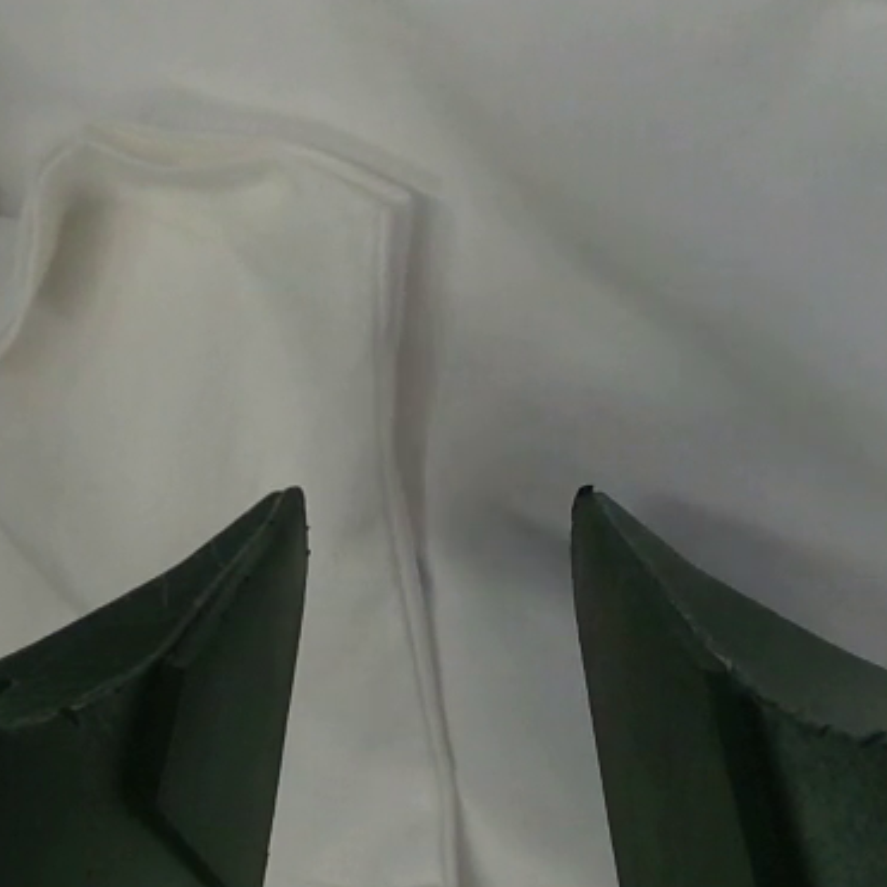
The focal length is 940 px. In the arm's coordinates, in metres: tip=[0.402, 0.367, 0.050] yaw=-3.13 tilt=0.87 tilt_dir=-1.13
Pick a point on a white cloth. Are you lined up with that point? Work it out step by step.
White cloth: at (804, 218)
Going straight down, the gripper lands at: (510, 482)
Gap right in the picture: about 0.051 m
Gap up in the picture: about 0.046 m
Picture right, in the arm's axes = (cos(yaw), sin(yaw)) = (cos(-3.13), sin(-3.13)) = (-1.000, -0.012)
Picture up, in the arm's axes = (-sin(yaw), cos(yaw)) = (0.012, -1.000)
Move = gap right * picture right + gap up * picture up = 0.051 * (-1.000, -0.012) + 0.046 * (0.012, -1.000) = (-0.050, -0.047) m
Target = tip + move = (0.402, 0.367) + (-0.050, -0.047) = (0.352, 0.320) m
Length of the move = sqrt((-0.050)^2 + (-0.047)^2) = 0.069 m
Lined up (within 0.02 m)? 0.069 >= 0.02, so no
